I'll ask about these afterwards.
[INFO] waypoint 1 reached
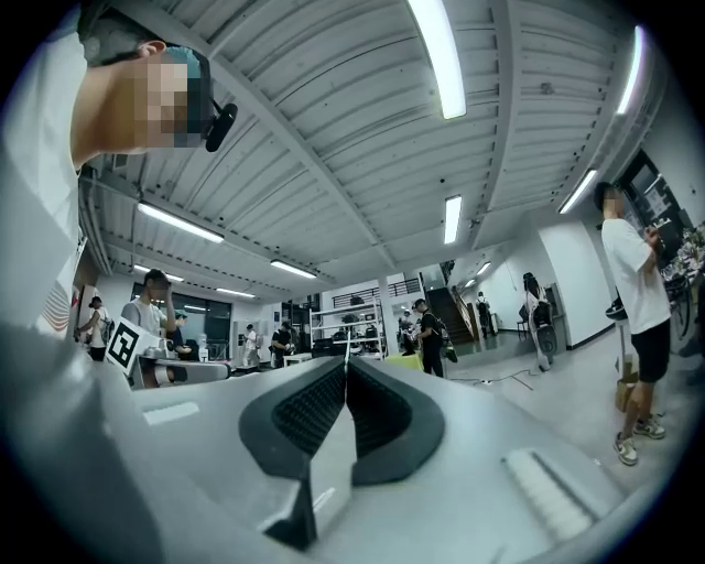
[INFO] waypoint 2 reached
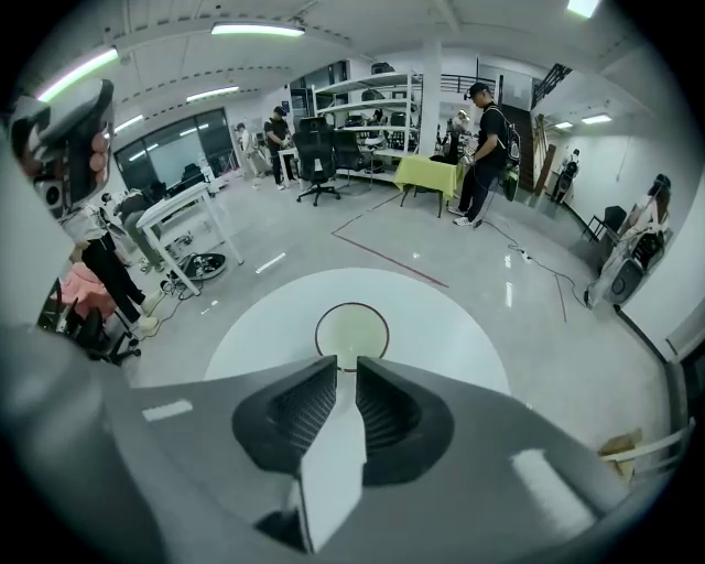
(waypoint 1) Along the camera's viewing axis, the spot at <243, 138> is 1.19m out.
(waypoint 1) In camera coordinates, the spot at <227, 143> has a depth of 1.19m.
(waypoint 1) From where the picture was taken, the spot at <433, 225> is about 2.97m away.
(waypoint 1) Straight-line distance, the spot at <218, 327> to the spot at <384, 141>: 7.02m.
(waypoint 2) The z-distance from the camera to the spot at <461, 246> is 1.56m.
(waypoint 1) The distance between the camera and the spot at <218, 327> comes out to 5.02m.
